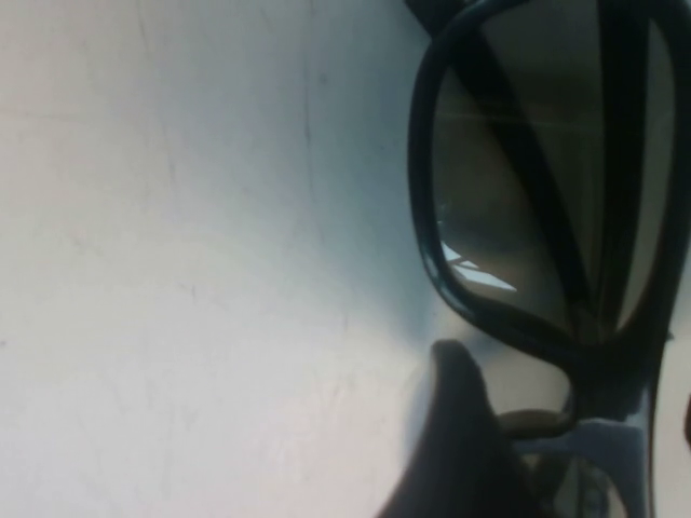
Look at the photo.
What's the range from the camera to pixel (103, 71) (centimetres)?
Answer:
I'd estimate 12.6 cm.
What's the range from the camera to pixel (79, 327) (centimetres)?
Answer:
I'd estimate 14.1 cm.
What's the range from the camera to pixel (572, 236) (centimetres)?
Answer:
I'd estimate 13.1 cm.
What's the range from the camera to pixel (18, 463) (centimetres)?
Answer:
I'd estimate 15.0 cm.
